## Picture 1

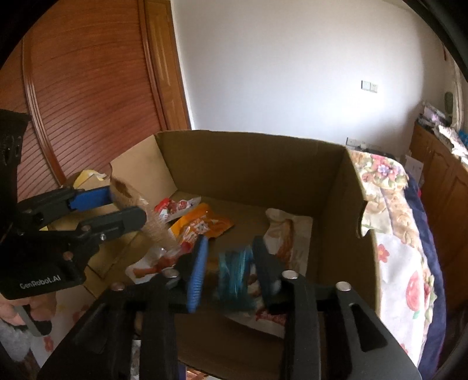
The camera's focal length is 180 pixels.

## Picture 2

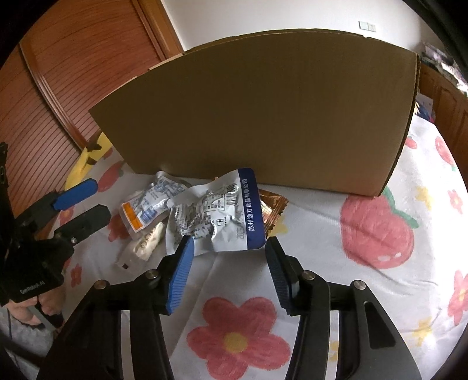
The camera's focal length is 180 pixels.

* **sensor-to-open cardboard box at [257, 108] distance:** 10 cm
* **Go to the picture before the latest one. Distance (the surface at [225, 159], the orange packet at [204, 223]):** 10 cm
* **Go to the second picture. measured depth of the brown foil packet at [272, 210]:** 13 cm
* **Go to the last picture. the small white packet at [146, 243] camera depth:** 14 cm
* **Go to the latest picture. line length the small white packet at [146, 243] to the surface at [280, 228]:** 11 cm
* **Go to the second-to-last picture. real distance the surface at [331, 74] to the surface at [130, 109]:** 160 cm
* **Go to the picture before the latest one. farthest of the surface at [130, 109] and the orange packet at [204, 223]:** The surface at [130, 109]
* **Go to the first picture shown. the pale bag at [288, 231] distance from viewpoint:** 23 cm
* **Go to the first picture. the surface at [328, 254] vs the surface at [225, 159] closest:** The surface at [328, 254]
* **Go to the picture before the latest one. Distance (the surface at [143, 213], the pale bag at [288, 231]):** 18 cm
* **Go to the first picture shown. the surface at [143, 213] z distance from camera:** 12 cm
